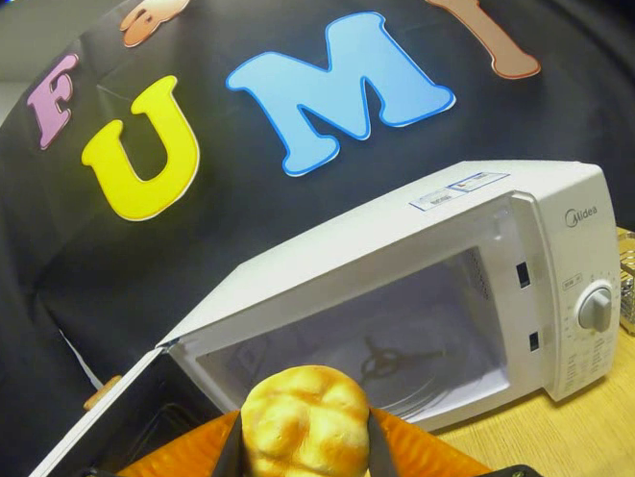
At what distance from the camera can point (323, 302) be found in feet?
0.671

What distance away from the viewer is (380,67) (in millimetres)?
495

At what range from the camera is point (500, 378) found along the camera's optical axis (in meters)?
0.256

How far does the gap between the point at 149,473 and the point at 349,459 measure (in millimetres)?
77

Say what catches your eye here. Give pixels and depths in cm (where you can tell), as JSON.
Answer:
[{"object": "white microwave", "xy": [412, 249], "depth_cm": 20.2}, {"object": "golden bread roll", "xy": [305, 432], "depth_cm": 10.0}, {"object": "round dial", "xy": [595, 309]}]

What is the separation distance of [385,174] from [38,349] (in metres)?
1.029

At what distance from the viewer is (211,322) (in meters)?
0.210

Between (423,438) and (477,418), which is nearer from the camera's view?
(423,438)

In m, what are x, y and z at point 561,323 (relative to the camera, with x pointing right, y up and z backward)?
(0.196, -0.065, -0.186)

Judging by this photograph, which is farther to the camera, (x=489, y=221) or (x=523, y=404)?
(x=523, y=404)

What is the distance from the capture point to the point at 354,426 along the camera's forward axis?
0.106m

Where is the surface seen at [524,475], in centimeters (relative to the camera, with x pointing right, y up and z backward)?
(6.2, -7.2, -4.8)

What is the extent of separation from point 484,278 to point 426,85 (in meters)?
0.451

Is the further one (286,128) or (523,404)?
(286,128)

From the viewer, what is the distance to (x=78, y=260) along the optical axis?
2.135 feet

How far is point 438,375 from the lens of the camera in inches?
12.02

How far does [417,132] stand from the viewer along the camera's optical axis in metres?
0.523

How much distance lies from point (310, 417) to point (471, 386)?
0.247 metres
